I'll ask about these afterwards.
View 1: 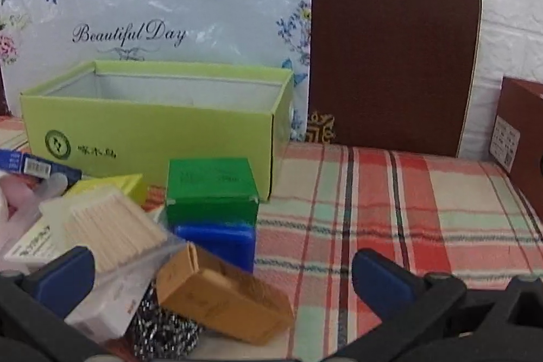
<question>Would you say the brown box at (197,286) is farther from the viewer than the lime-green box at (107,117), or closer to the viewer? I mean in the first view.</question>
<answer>closer</answer>
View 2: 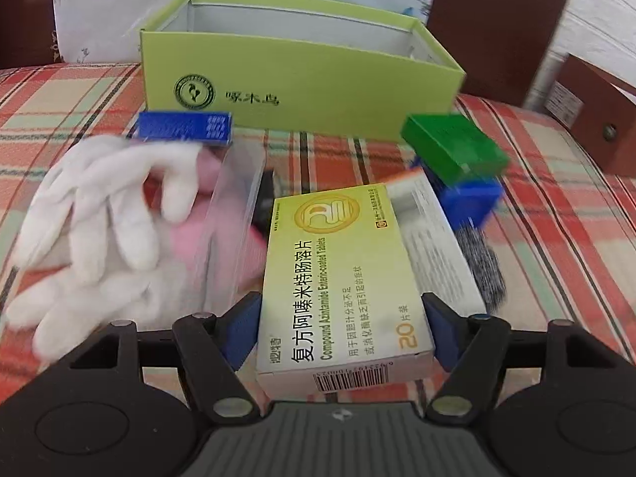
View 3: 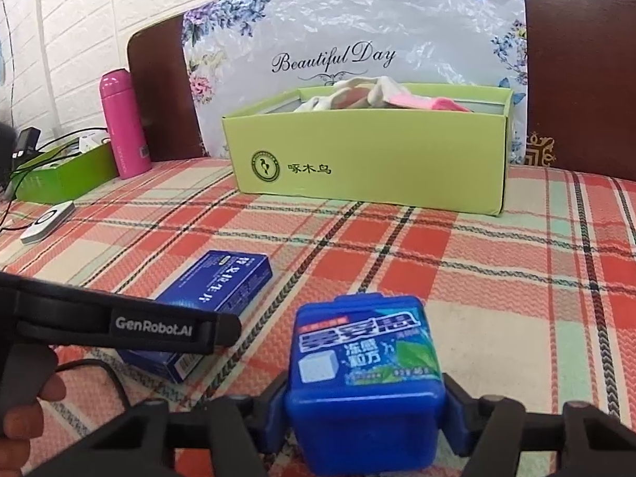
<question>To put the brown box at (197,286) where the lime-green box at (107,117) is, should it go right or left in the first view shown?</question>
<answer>left</answer>
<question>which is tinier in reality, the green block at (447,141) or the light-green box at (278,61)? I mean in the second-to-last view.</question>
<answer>the green block</answer>
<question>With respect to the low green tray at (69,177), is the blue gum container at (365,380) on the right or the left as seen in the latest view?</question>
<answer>right</answer>
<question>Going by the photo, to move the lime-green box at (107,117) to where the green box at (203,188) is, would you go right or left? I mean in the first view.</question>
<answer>right</answer>
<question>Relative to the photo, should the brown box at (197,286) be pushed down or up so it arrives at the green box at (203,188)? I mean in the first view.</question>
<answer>up</answer>
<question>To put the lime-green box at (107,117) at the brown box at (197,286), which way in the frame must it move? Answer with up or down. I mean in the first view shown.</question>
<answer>down</answer>
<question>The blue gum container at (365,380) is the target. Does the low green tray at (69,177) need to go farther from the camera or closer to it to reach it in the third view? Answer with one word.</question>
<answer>closer</answer>
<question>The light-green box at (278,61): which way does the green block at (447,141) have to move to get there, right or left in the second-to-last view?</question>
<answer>left</answer>
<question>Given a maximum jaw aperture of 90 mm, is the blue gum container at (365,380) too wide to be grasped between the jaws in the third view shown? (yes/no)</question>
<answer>no</answer>
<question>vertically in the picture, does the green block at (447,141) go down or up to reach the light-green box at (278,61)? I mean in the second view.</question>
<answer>up</answer>
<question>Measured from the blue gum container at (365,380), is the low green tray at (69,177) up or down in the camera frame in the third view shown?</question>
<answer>up</answer>
